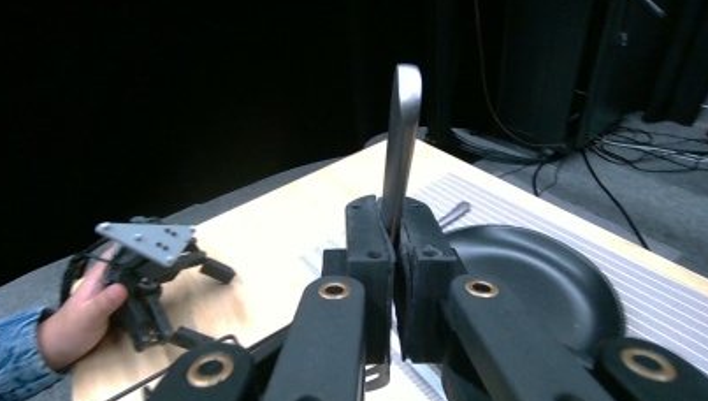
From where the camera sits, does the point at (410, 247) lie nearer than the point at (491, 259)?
yes

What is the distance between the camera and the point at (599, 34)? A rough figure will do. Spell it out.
one hundred thirty-three centimetres

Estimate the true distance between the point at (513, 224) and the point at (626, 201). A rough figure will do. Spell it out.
one hundred twenty-five centimetres

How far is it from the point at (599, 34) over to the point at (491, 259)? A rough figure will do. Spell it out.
one hundred thirty-one centimetres

